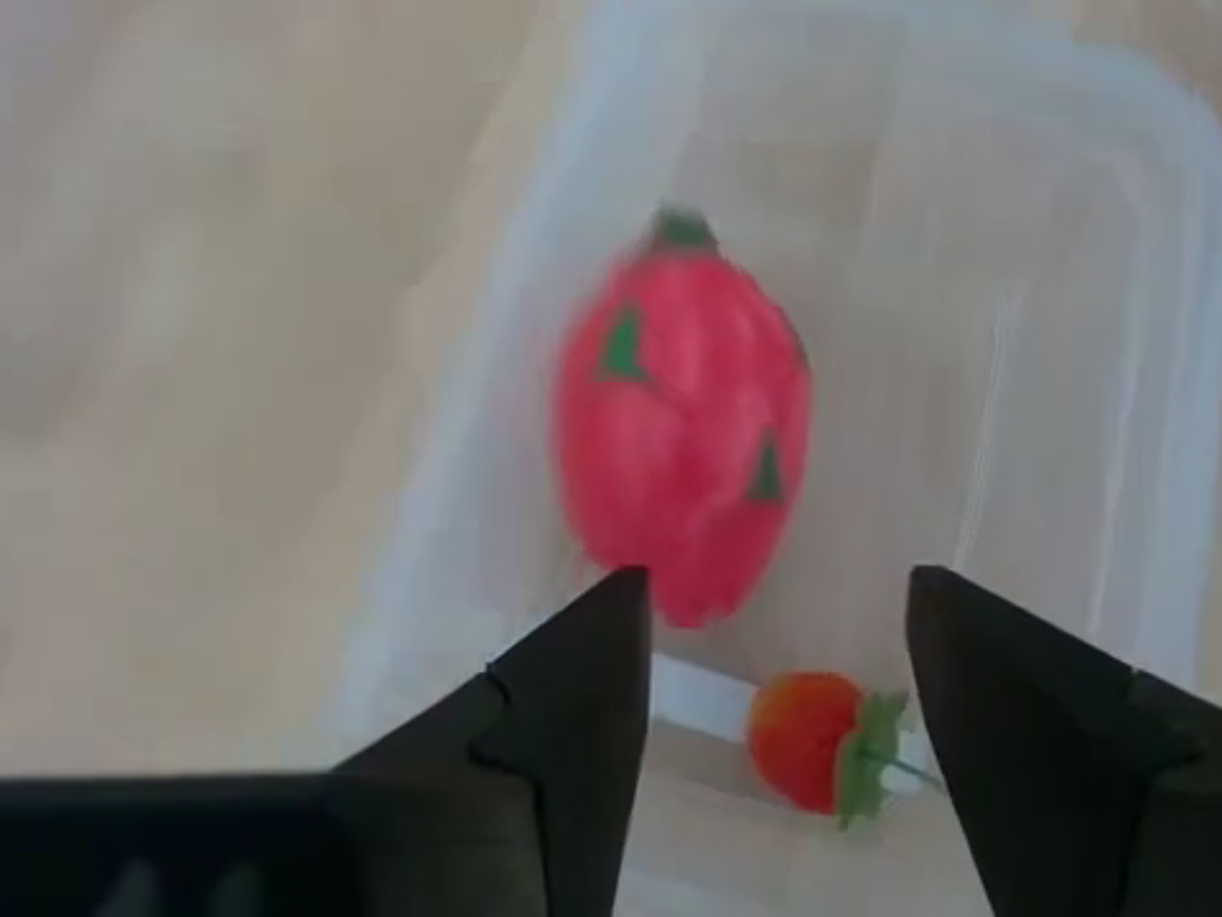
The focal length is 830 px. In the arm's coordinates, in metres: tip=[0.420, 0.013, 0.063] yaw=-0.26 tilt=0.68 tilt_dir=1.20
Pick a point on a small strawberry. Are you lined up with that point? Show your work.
Small strawberry: at (813, 739)
Spot straight below the gripper: (735, 656)
Gap right in the image ≈ 0.013 m
Gap up in the image ≈ -0.016 m
Image right, in the arm's axes = (cos(yaw), sin(yaw)) = (cos(-0.26), sin(-0.26)) = (0.966, -0.257)
Image up, in the arm's axes = (-sin(yaw), cos(yaw)) = (0.257, 0.966)
Move = gap right × image right + gap up × image up = 0.013 × (0.966, -0.257) + (-0.016) × (0.257, 0.966) = (0.008, -0.019) m
New position = tip + move = (0.420, 0.013) + (0.008, -0.019) = (0.428, -0.006) m
Length of the move = √(0.008² + (-0.019)²) = 0.021 m
Lined up (within 0.02 m)? 0.021 ≥ 0.02, so no
